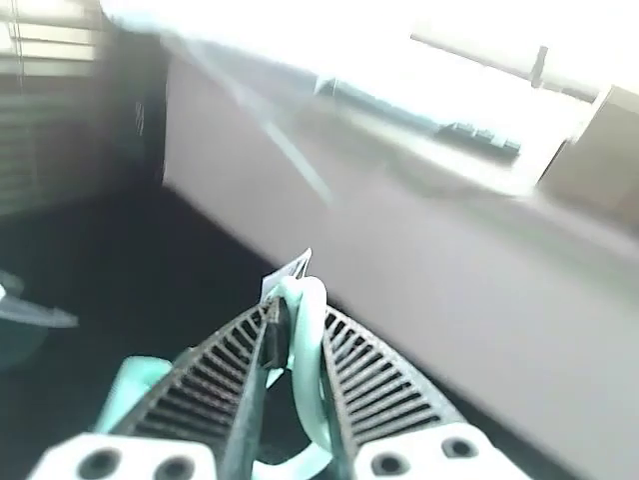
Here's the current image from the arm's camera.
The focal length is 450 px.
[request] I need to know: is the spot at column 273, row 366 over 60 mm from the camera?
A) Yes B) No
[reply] A
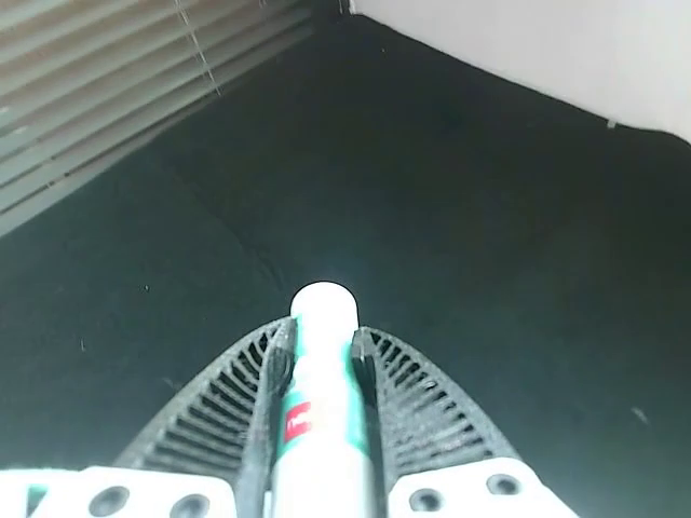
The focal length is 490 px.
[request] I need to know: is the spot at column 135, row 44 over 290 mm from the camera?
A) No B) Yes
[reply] B
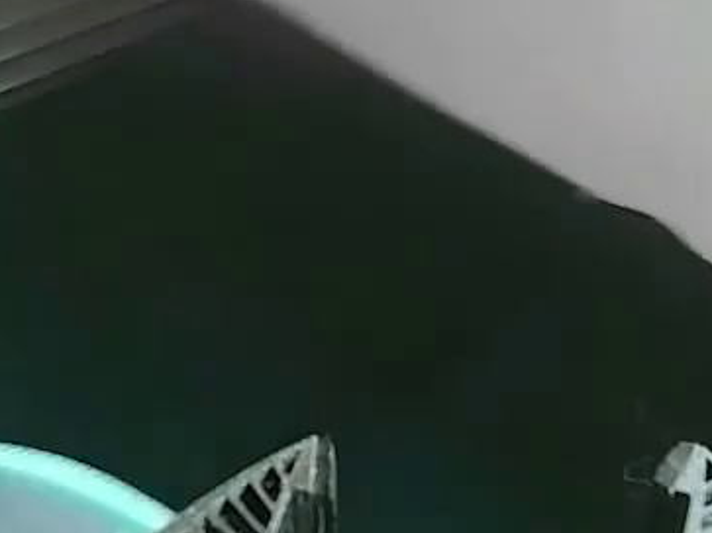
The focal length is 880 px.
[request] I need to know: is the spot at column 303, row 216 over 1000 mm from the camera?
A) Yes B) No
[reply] B
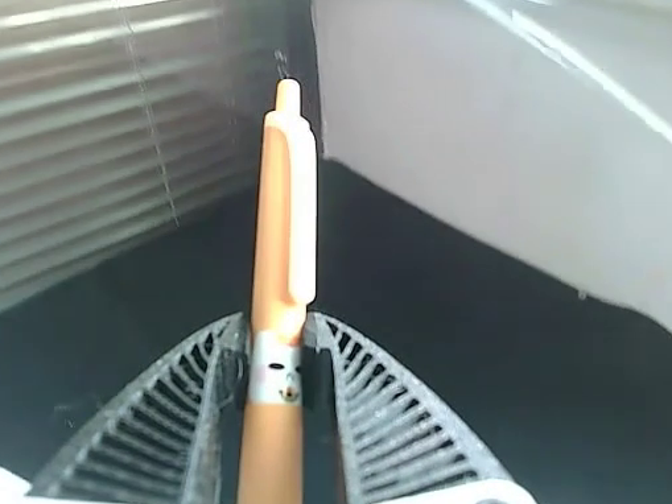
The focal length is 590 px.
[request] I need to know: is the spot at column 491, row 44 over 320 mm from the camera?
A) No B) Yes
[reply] B
